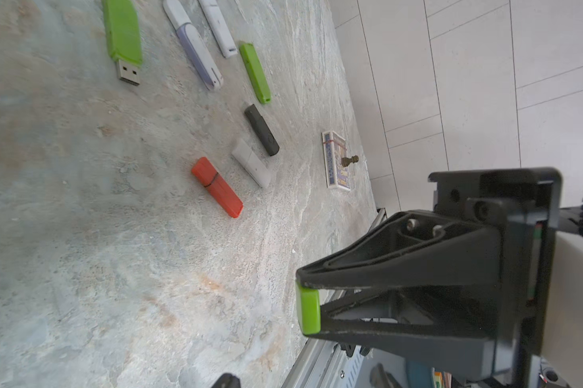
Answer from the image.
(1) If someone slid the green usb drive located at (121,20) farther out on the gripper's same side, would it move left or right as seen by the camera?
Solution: left
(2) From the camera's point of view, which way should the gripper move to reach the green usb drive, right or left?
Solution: left
